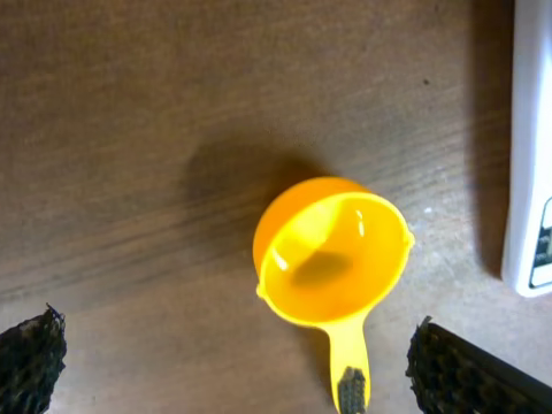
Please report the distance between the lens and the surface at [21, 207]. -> 149 mm.
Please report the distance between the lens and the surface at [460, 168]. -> 195 mm.
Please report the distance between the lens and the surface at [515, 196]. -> 191 mm.
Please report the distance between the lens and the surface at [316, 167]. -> 176 mm.
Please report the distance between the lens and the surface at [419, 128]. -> 183 mm.
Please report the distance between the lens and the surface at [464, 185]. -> 198 mm.
